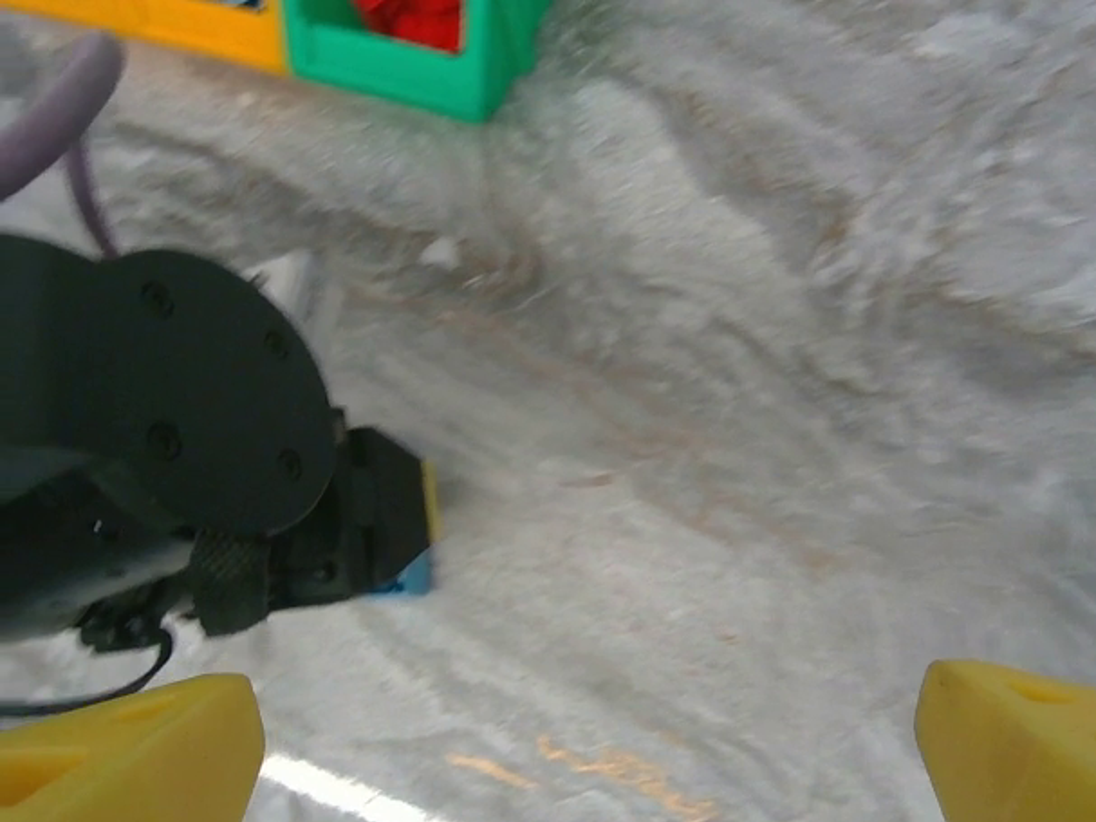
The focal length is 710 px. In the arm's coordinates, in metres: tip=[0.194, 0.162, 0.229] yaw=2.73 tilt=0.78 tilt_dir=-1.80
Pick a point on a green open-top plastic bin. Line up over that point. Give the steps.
Green open-top plastic bin: pixel (463, 85)
Going straight down, the gripper lands at: (680, 679)
Error right in the picture ≈ -0.088 m
Error up in the picture ≈ 0.281 m
Picture right, in the arm's axes = (cos(yaw), sin(yaw)) = (cos(2.73), sin(2.73)) = (-0.916, 0.400)
Picture up, in the arm's axes = (-sin(yaw), cos(yaw)) = (-0.400, -0.916)
Move = error right × picture right + error up × picture up = -0.088 × (-0.916, 0.400) + 0.281 × (-0.400, -0.916) = (-0.032, -0.293) m
Target = tip + move = (0.194, 0.162) + (-0.032, -0.293) = (0.162, -0.131) m
Distance to move = √((-0.032)² + (-0.293)²) = 0.295 m
Lined up to begin with (within 0.02 m)? 0.295 ≥ 0.02, so no
